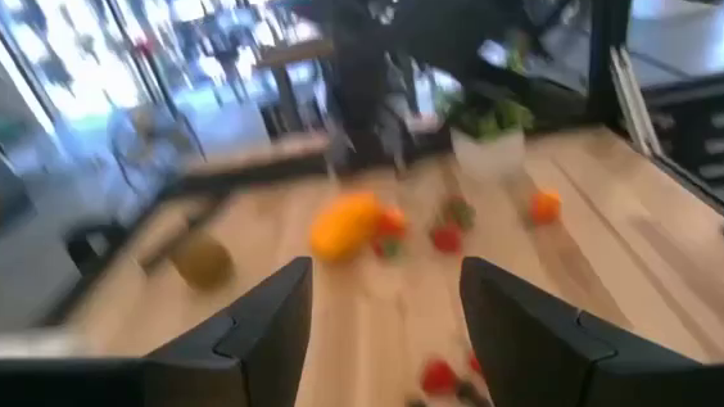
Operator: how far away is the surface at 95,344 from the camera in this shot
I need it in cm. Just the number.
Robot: 44.1
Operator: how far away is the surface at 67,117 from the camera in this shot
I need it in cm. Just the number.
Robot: 371.2
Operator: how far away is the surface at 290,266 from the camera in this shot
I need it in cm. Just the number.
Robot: 9.7
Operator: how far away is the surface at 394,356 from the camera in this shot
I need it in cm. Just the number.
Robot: 34.9
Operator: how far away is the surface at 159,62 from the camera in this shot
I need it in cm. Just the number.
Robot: 349.3
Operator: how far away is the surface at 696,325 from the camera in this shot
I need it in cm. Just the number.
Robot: 31.5
